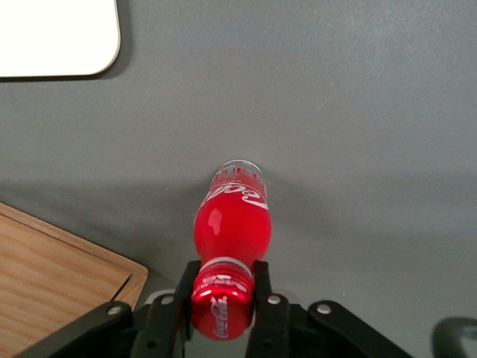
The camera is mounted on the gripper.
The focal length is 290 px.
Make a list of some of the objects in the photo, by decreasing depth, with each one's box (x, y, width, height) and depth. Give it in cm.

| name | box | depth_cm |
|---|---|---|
| black handle | [432, 317, 45, 41] | 33.0 |
| white board | [0, 0, 120, 78] | 26.2 |
| wooden cutting board | [0, 204, 148, 154] | 24.8 |

